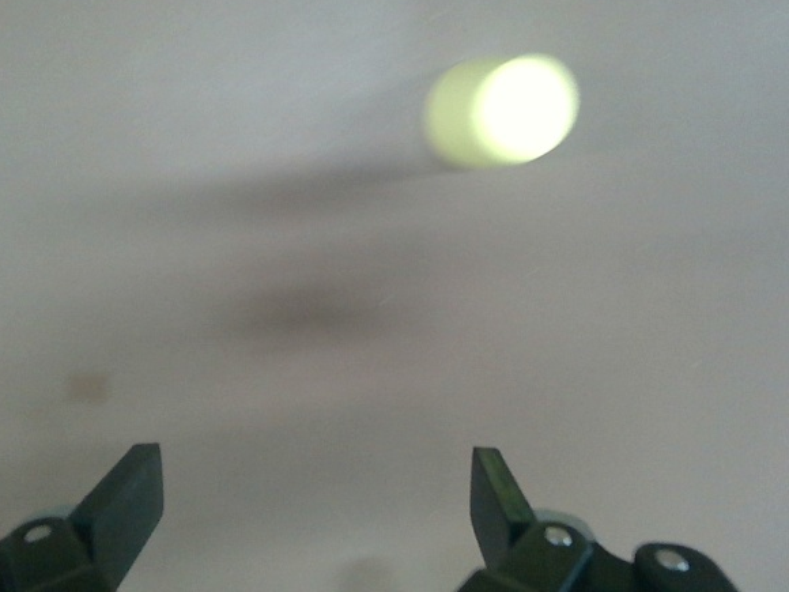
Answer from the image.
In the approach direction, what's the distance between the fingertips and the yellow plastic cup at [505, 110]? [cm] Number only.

14.1

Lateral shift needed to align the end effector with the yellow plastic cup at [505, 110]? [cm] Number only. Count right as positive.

+9.4

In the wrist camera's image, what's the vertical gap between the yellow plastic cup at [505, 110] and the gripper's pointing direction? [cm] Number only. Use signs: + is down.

-13.1

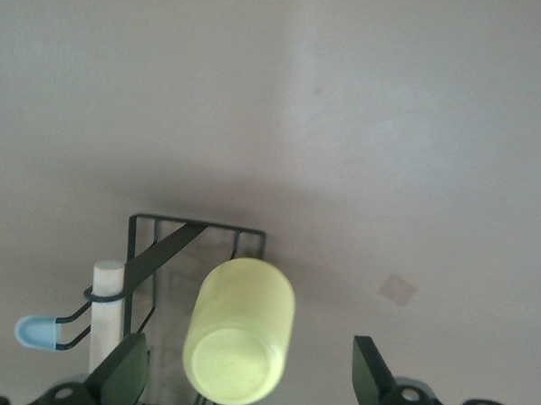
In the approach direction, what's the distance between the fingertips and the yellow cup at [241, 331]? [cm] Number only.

2.1

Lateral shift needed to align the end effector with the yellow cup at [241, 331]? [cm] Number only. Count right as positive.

-0.8

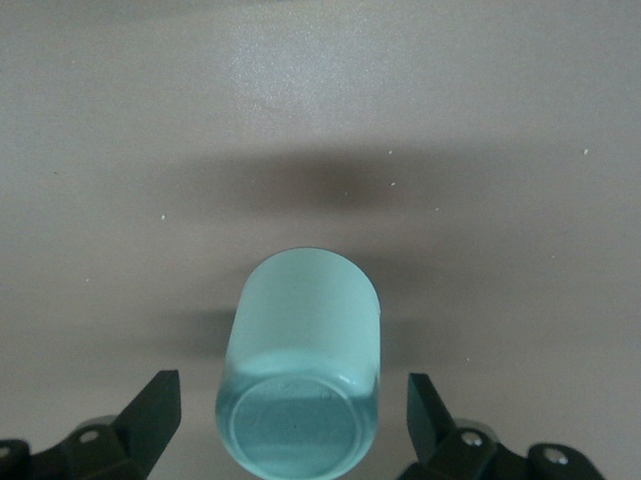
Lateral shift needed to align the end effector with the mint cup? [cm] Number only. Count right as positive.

+0.3

